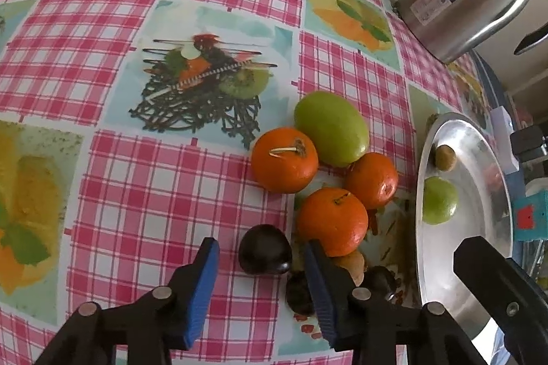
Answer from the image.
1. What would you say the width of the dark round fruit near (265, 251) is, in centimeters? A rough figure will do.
I'd estimate 3 cm.
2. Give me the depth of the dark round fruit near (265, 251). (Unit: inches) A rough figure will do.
It's about 5 in away.
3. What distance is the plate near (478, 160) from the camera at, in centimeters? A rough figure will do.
Estimated at 23 cm.
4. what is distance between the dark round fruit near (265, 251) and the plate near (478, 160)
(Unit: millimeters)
It's about 288 mm.
